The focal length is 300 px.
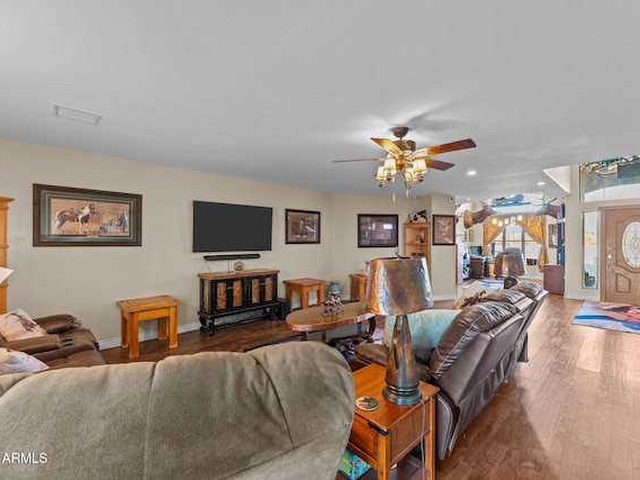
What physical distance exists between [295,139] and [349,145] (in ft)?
1.89

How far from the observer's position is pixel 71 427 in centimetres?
59

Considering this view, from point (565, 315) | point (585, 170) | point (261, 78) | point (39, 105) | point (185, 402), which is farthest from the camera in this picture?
point (585, 170)

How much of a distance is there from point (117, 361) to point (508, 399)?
396cm

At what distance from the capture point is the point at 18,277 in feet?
10.8

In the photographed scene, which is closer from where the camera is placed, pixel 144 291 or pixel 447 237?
pixel 144 291

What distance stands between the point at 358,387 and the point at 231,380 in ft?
3.55

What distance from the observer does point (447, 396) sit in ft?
6.00

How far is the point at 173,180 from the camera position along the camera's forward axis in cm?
433

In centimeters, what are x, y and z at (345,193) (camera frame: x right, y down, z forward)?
(56, -100, 652)

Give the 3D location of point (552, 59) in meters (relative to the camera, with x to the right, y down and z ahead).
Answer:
(1.32, -1.02, 1.69)

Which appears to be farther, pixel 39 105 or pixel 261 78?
pixel 39 105

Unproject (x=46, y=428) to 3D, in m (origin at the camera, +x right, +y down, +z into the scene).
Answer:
(-0.51, 0.35, 0.57)

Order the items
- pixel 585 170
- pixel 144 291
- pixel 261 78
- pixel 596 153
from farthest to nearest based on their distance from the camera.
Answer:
pixel 585 170 → pixel 144 291 → pixel 596 153 → pixel 261 78

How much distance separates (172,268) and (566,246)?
8.13 metres

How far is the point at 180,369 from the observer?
721 millimetres

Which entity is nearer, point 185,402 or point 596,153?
point 185,402

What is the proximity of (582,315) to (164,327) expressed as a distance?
6.76 m

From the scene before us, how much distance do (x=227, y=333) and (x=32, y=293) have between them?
222cm

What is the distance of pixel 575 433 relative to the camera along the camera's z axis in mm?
2118

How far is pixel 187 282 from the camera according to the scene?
14.8ft

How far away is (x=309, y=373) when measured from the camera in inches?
32.2

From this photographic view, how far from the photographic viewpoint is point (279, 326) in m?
4.76
